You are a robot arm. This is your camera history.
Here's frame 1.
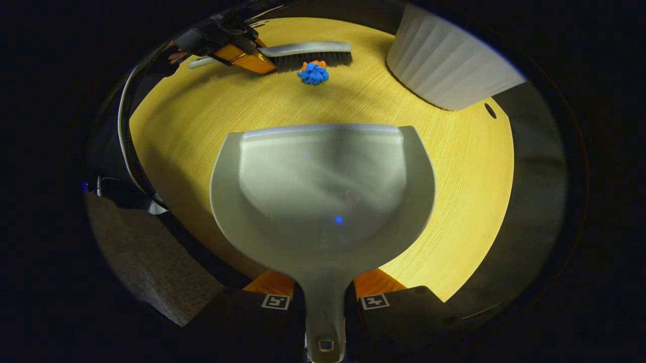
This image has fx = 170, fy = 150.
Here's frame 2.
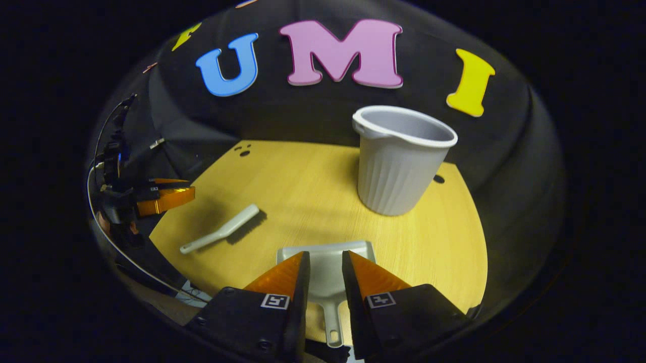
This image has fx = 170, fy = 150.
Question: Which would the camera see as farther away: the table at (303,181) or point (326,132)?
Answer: point (326,132)

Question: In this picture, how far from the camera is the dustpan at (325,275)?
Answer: about 11.2 inches

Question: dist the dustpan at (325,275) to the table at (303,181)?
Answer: about 13.1 inches

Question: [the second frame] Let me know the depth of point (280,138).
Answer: about 27.2 inches

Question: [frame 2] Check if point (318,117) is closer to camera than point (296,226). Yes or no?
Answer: no

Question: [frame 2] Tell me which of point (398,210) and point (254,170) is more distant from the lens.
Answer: point (254,170)

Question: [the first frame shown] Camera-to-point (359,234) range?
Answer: about 5.8 inches

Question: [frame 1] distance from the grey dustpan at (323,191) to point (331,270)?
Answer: about 3.5 inches

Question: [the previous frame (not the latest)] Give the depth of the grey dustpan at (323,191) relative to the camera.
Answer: about 6.5 inches

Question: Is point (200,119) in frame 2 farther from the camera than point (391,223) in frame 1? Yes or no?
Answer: yes

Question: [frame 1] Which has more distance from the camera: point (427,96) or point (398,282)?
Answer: point (427,96)

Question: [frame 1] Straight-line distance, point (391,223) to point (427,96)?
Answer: about 8.7 inches

